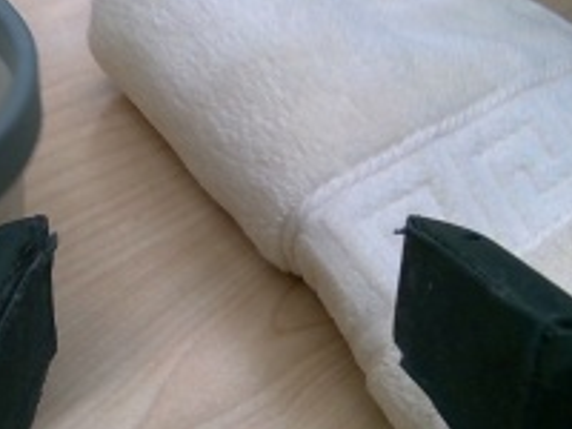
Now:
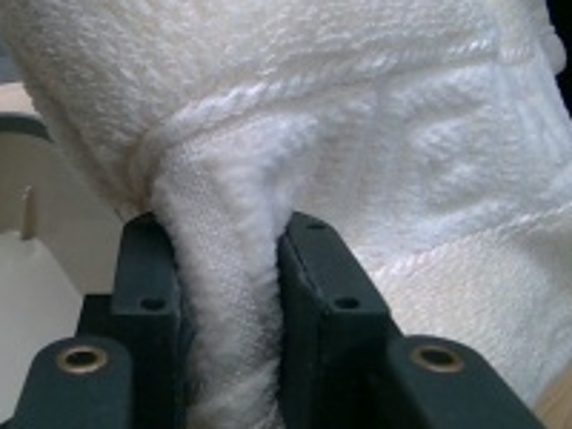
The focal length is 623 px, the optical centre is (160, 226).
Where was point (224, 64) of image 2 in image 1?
moved
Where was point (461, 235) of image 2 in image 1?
moved
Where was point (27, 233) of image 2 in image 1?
out of view
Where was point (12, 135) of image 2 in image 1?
out of view
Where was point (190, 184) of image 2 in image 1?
moved
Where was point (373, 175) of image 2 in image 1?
moved
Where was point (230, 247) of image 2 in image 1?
moved
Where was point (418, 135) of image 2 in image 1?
moved
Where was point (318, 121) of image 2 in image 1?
moved
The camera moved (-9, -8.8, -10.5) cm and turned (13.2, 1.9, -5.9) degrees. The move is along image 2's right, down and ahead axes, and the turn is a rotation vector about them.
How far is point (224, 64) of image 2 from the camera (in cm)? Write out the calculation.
Match in image 1: it moved, so can't triangulate
Depth by eye ≈ 9.2 cm
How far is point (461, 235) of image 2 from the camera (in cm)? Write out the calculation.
Match in image 1: it moved, so can't triangulate
Depth by eye ≈ 12.0 cm
